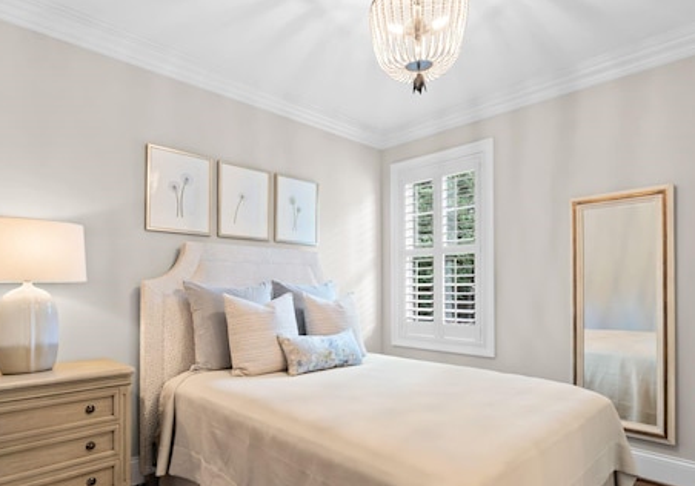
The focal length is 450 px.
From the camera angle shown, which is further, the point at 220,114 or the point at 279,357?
the point at 220,114

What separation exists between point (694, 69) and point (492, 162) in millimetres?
1285

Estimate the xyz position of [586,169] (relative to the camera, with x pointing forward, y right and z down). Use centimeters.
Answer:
(308, 159, -48)

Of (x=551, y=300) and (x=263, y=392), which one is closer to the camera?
(x=263, y=392)

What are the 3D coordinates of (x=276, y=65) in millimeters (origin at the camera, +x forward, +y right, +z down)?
(3094, -473, -1160)

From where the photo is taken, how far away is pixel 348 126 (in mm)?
4080

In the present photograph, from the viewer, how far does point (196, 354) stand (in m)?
2.59

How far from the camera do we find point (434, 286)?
3916 millimetres

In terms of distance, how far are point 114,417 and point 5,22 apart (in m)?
2.05

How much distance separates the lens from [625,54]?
290 centimetres

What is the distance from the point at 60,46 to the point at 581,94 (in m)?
3.19

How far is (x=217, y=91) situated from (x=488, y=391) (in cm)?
258

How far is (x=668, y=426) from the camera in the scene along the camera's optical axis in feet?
8.46

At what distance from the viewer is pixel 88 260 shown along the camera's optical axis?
252 centimetres

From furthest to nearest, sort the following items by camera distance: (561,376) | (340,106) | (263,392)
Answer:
(340,106) → (561,376) → (263,392)

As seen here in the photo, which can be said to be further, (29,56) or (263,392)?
(29,56)

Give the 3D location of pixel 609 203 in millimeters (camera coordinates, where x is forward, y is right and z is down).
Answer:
(2932, 1674, -242)

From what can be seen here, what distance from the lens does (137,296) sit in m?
2.69

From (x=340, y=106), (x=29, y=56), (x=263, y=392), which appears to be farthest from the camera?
(x=340, y=106)

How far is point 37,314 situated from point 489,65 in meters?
2.97

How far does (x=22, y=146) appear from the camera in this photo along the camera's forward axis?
2360mm

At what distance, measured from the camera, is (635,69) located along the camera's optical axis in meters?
2.91

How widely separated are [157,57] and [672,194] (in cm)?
319
